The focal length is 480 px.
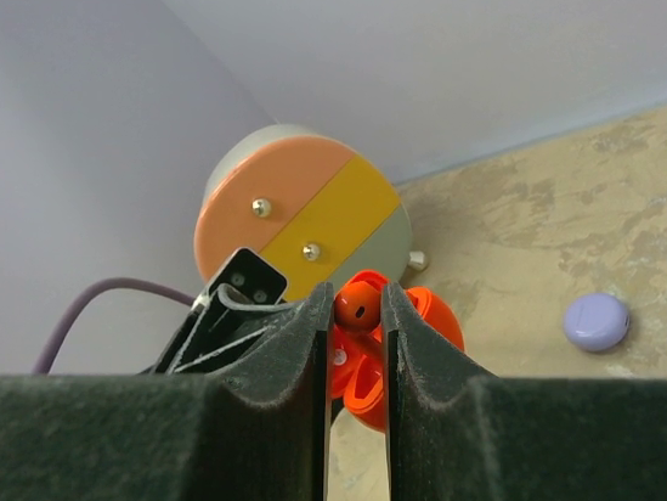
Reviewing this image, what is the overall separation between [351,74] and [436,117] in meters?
0.14

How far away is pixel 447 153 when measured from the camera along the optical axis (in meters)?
0.73

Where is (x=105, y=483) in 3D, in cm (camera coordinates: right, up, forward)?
(-1.5, -1.5, 3.2)

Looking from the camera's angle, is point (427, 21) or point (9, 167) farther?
point (9, 167)

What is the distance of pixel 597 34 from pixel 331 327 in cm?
53.0

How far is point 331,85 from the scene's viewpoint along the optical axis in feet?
2.44

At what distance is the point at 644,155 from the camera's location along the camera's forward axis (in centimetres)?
45.3

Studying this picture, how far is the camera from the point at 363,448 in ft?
1.56

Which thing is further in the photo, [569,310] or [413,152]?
[413,152]

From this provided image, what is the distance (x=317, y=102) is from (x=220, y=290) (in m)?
0.59

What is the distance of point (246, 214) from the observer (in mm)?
508

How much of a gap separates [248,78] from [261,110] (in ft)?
0.20

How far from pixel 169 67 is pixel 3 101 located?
0.24 meters

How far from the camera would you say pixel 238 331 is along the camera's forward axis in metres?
0.23

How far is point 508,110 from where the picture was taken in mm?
616

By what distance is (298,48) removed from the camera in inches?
28.09

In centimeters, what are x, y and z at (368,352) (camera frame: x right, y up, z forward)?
(1.1, -3.3, 15.4)

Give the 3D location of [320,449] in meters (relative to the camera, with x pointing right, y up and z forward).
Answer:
(-0.002, -0.034, 0.083)

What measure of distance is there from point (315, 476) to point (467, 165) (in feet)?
2.18

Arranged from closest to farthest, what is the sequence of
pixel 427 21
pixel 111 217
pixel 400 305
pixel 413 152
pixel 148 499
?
1. pixel 148 499
2. pixel 400 305
3. pixel 427 21
4. pixel 111 217
5. pixel 413 152

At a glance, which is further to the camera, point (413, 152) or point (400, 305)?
point (413, 152)

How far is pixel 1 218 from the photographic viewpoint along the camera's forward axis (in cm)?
63.6

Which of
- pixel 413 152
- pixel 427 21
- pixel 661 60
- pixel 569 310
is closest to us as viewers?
pixel 569 310
